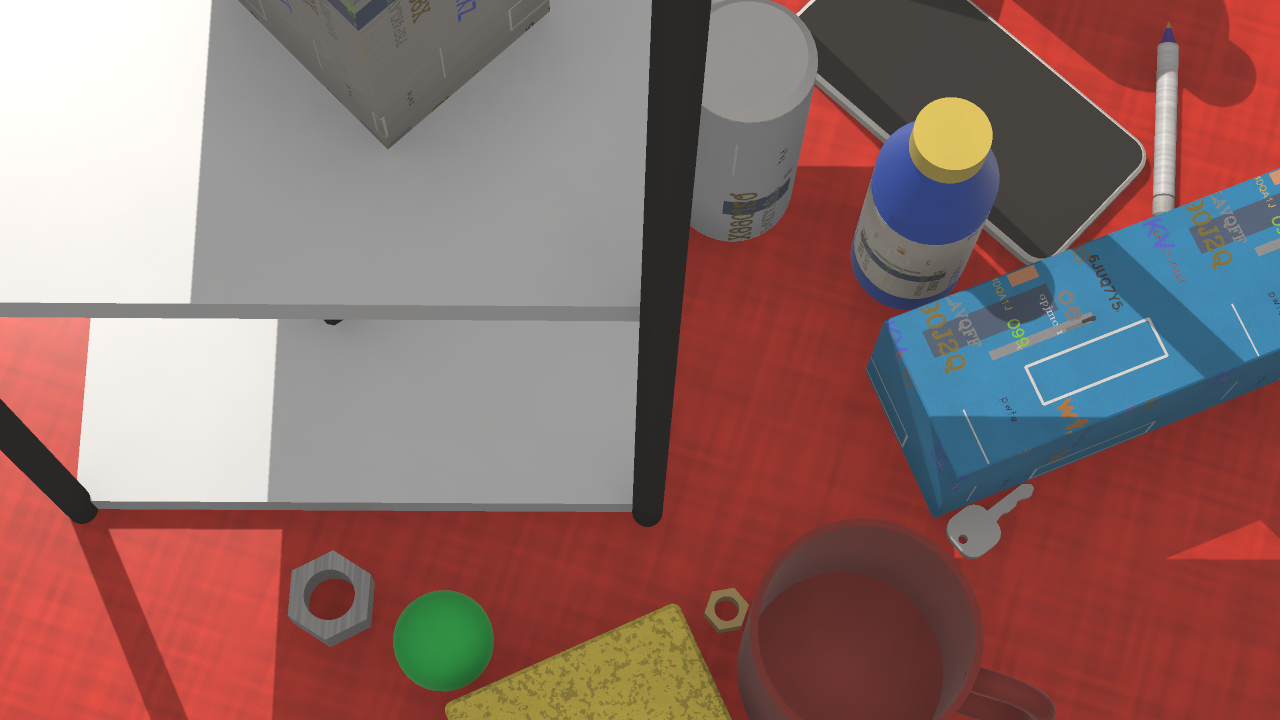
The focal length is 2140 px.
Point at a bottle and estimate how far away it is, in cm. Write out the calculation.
Position in the image: (926, 205)
Opposite edges: (869, 184), (984, 222)
Apparent size = √((984 − 869)² + (222 − 184)²) = 121 px
Physical size ≈ 4.7 cm
Depth = focal length × physical size / apparent size = 2140 × 4.7 / 121 = 83.1 cm
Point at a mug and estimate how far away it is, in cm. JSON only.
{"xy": [872, 634], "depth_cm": 88.1}
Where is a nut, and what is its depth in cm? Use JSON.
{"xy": [734, 599], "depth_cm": 88.1}
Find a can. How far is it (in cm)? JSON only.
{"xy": [751, 117], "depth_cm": 81.2}
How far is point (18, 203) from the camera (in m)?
0.66
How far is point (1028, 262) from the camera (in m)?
0.93
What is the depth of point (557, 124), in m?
0.67
